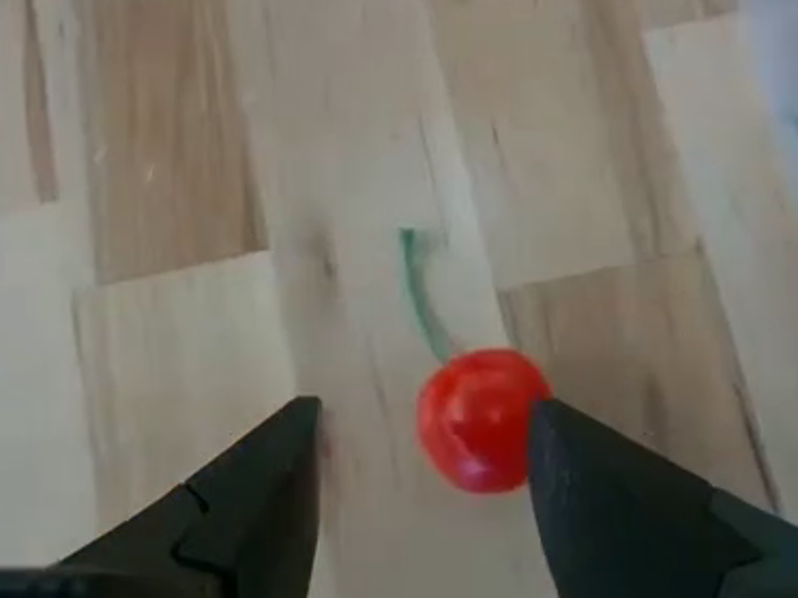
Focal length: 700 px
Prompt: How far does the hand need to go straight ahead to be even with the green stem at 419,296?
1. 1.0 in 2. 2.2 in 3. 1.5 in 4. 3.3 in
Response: 3

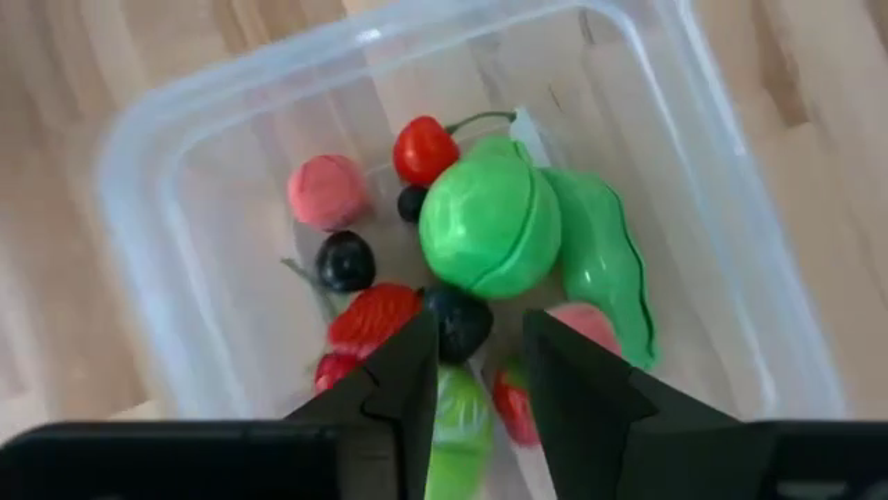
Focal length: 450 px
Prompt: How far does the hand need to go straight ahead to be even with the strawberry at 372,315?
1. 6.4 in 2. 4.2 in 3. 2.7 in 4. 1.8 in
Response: 4

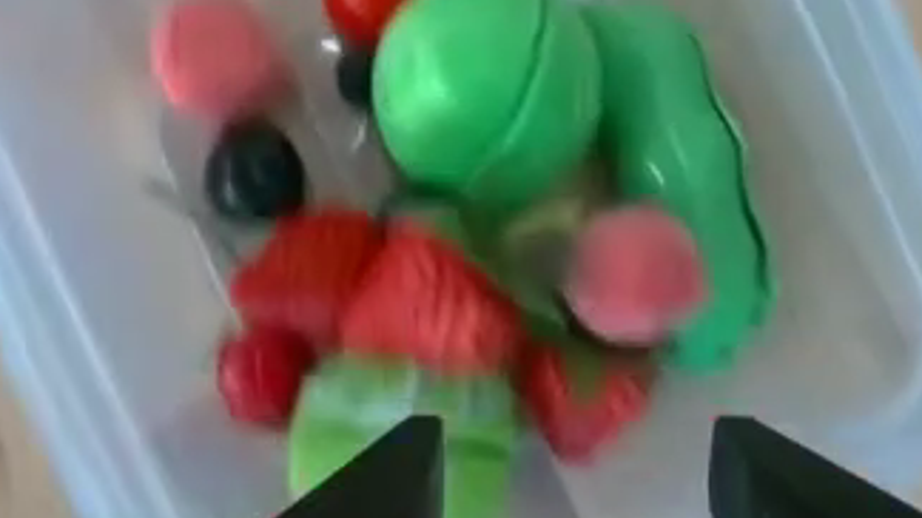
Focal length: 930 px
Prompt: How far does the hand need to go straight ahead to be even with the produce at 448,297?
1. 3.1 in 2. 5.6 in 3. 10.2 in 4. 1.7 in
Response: 1

